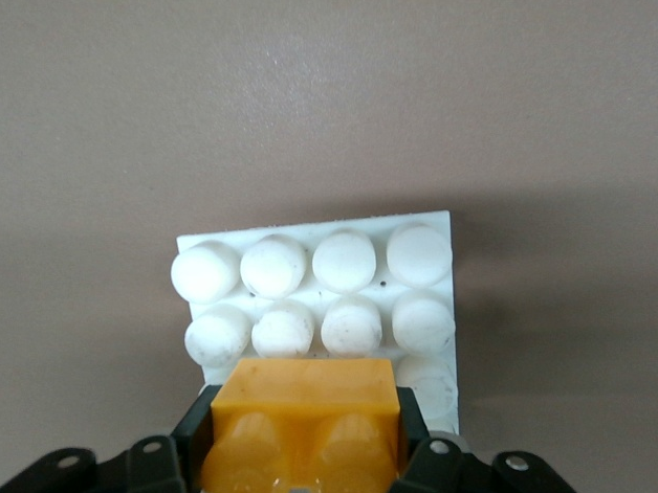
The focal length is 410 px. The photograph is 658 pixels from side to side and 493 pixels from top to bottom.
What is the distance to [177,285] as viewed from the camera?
0.597 ft

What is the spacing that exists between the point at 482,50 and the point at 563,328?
133 mm

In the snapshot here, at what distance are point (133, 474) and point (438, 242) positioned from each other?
5.23 inches

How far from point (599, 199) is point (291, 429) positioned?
0.534 feet

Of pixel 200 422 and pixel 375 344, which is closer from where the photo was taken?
pixel 200 422

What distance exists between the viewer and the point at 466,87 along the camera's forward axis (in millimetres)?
173

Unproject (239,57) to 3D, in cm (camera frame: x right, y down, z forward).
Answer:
(-3.9, -8.3, 17.8)

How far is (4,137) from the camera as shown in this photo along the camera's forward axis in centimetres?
19.6

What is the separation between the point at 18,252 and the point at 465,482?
0.230 metres

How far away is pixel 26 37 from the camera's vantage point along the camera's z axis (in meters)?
0.184

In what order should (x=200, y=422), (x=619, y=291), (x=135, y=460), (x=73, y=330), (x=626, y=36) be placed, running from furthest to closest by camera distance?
(x=73, y=330) → (x=619, y=291) → (x=626, y=36) → (x=200, y=422) → (x=135, y=460)

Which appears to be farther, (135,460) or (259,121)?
(259,121)

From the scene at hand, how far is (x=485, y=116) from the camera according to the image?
0.573 ft

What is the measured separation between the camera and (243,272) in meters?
0.178

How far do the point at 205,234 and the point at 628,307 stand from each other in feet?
0.666

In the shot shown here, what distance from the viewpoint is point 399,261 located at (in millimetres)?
174

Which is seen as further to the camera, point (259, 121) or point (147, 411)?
point (147, 411)

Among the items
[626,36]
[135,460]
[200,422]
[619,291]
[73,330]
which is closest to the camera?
[135,460]

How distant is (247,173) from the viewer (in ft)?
0.624

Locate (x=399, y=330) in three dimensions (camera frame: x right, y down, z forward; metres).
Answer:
(0.032, 0.038, 0.182)

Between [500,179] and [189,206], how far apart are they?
0.477 ft

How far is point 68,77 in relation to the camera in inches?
7.35

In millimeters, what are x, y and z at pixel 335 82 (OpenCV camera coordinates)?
(3, -71, 177)
